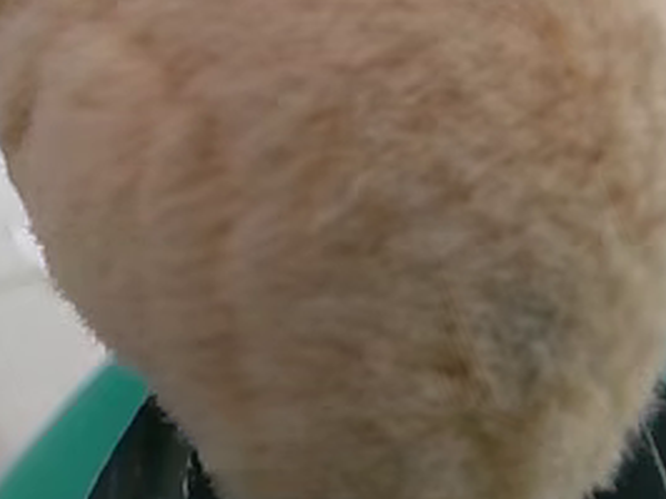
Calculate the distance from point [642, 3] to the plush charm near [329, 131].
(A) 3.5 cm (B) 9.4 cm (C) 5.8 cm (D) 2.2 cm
D
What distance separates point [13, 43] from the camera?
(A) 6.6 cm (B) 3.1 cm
A
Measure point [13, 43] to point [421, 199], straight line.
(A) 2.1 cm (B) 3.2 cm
B
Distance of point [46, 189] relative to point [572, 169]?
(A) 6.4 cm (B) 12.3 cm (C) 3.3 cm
C
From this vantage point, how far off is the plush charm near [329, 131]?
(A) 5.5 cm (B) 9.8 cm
A
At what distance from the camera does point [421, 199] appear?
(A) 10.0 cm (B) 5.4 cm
B
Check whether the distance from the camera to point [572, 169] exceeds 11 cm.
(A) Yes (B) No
B
